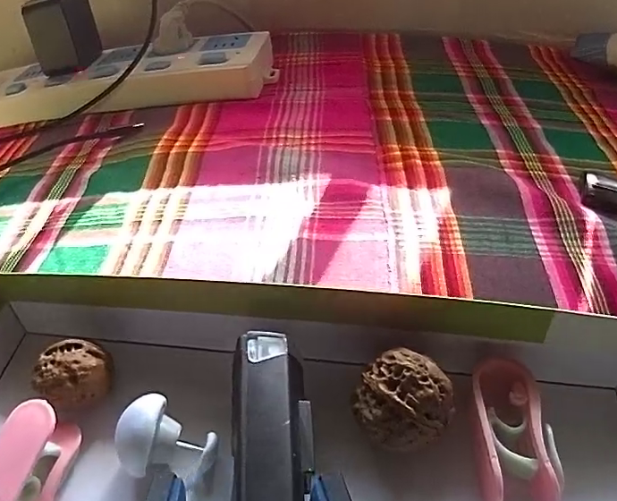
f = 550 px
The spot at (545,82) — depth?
Depth: 37.8 cm.
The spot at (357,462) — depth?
Depth: 15.9 cm.
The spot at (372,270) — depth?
Depth: 22.5 cm.
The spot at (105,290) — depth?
Depth: 18.3 cm.
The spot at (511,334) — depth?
Depth: 16.4 cm.
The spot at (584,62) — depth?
Depth: 41.1 cm.
